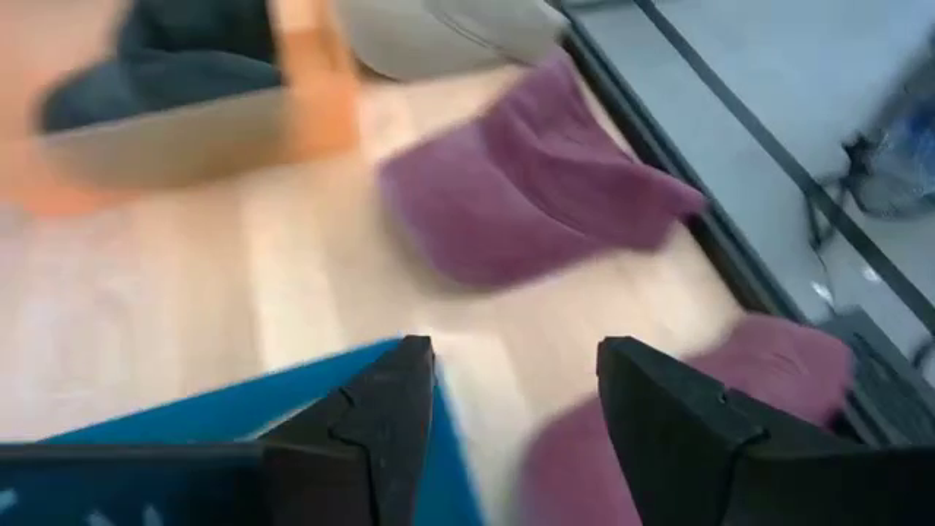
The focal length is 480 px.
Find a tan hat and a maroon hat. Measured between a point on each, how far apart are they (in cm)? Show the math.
Tan hat: pixel (420, 38), depth ~ 40.9 cm
Maroon hat: pixel (517, 195), depth ~ 29.9 cm
Difference across the image ~ 16.9 cm
Depth difference = 40.9 - 29.9 = 11.0 cm
Straight-line distance = sqrt(difference across the image**2 + depth difference**2) = sqrt(16.9**2 + 11.0**2) = 20.2 cm
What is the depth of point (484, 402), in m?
0.273
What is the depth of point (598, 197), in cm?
30.0
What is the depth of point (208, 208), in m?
0.340
